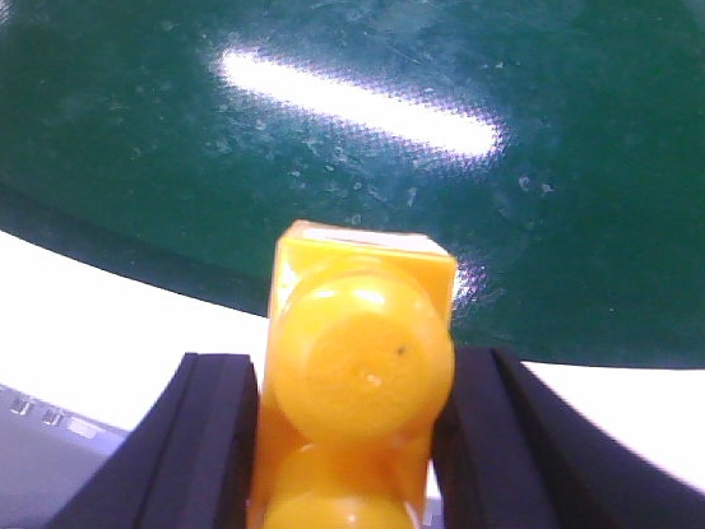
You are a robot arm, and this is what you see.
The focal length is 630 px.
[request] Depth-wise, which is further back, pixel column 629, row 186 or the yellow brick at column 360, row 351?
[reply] pixel column 629, row 186
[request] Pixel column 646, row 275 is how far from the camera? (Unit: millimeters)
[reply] around 346 millimeters
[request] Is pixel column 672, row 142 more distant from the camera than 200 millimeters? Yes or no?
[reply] yes
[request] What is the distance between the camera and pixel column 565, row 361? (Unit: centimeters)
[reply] around 32.5 centimeters
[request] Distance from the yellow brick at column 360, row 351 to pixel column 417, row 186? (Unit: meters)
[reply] around 0.273 meters
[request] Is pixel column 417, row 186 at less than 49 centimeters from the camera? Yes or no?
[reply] yes
